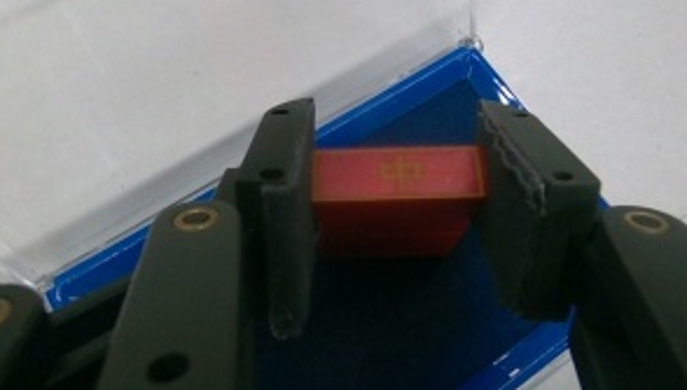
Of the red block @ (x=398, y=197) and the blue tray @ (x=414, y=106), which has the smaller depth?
red block
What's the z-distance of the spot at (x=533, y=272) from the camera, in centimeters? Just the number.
8.4
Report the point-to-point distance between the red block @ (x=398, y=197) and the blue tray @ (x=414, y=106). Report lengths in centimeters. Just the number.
5.1
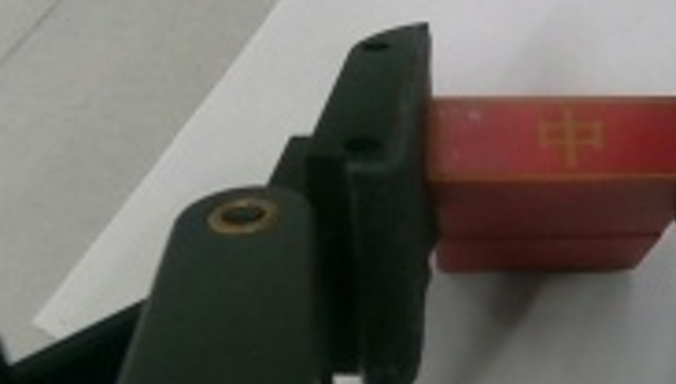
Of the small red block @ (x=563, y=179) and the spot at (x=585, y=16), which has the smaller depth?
small red block @ (x=563, y=179)
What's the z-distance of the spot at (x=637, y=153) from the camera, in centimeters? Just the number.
9.7
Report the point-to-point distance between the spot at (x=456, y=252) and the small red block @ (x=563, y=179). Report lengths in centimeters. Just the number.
2.9
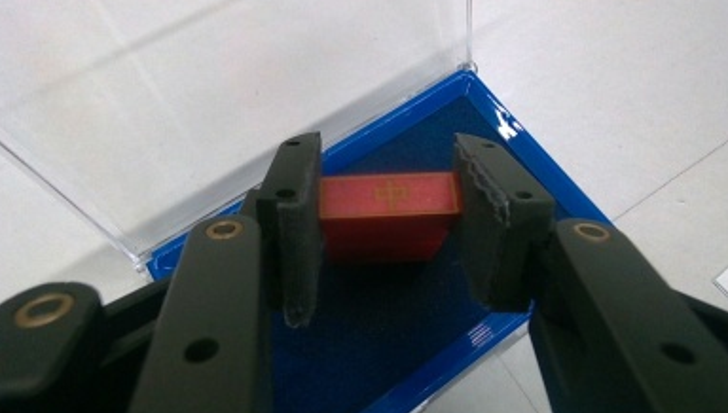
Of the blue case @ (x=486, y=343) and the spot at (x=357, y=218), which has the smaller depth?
spot at (x=357, y=218)
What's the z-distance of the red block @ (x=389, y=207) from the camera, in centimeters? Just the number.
10.3
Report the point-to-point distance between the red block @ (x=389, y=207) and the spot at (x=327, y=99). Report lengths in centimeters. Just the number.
8.3
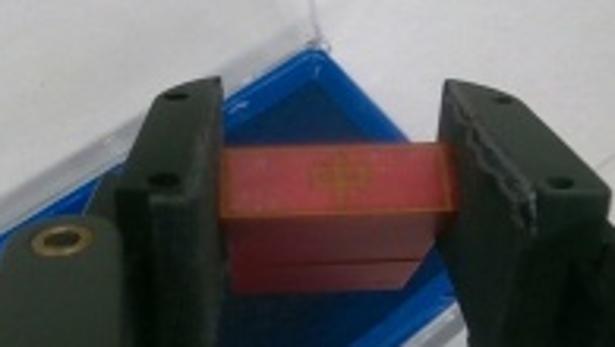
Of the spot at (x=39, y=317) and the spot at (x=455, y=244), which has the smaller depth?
spot at (x=39, y=317)
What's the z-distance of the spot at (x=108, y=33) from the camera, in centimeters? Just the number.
22.4
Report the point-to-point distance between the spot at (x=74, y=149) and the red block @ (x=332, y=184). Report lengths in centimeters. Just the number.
12.2
